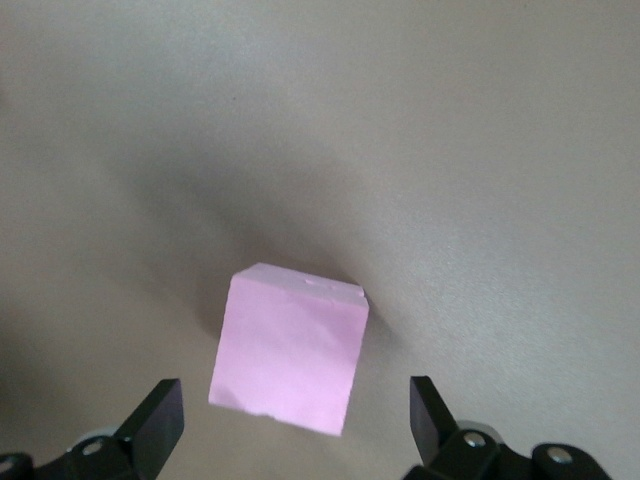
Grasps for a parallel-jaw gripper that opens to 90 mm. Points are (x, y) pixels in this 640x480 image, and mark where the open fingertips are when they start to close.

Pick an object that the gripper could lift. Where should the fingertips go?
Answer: [[217, 318], [376, 356]]

